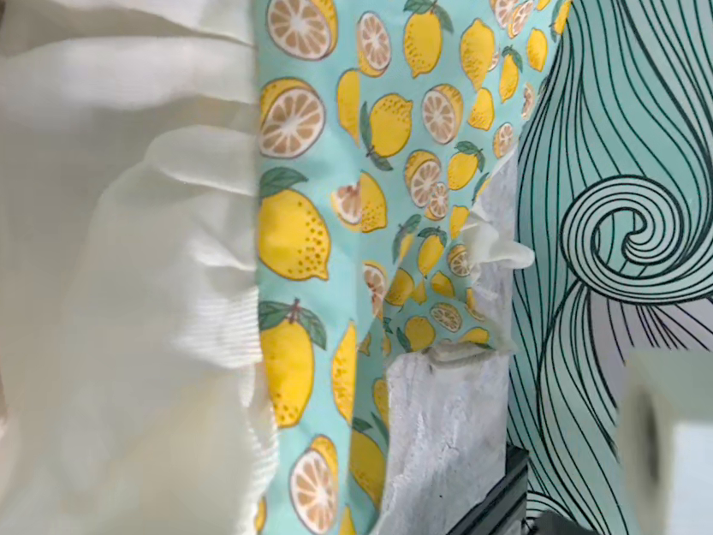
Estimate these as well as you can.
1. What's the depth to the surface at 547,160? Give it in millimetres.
653 mm
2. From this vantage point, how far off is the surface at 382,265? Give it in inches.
6.5 in
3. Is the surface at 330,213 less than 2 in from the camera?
nope
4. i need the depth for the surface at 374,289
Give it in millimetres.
158 mm
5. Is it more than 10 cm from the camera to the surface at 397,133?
yep
